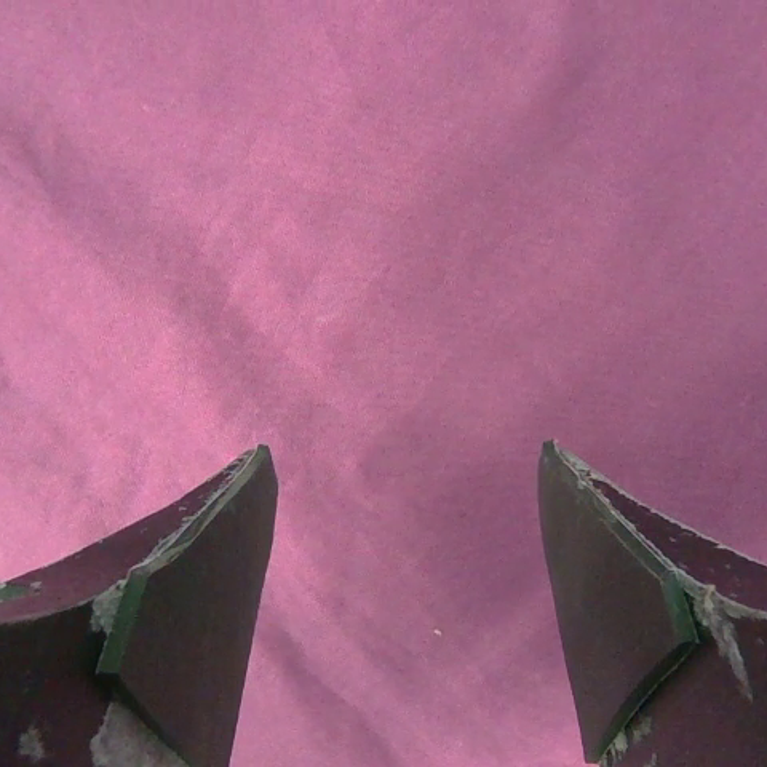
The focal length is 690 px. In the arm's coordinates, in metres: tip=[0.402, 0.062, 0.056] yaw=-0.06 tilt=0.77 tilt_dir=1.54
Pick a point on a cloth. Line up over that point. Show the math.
Cloth: pixel (398, 238)
Where the gripper would land: (411, 427)
Error right in the image ≈ -0.003 m
Error up in the image ≈ 0.052 m
Image right, in the arm's axes = (cos(yaw), sin(yaw)) = (cos(-0.06), sin(-0.06)) = (0.998, -0.060)
Image up, in the arm's axes = (-sin(yaw), cos(yaw)) = (0.060, 0.998)
Move = error right × image right + error up × image up = -0.003 × (0.998, -0.060) + 0.052 × (0.060, 0.998) = (0.000, 0.052) m
New position = tip + move = (0.402, 0.062) + (0.000, 0.052) = (0.402, 0.114) m
Distance to move = √(0.000² + 0.052²) = 0.052 m
Lined up before moving (within 0.02 m)? 0.052 ≥ 0.02, so no
